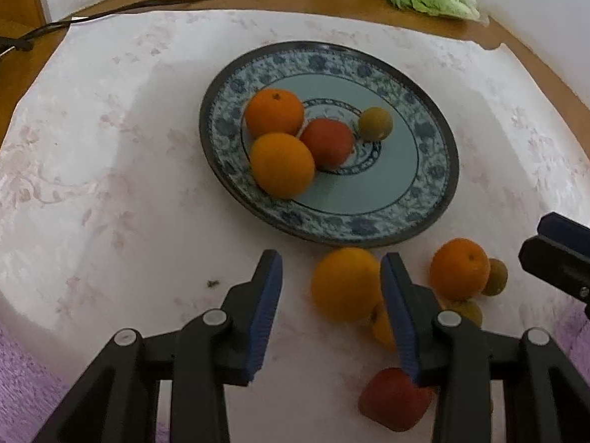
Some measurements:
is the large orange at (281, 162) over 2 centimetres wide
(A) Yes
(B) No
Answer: A
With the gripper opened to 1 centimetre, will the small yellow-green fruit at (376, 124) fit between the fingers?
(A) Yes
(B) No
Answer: B
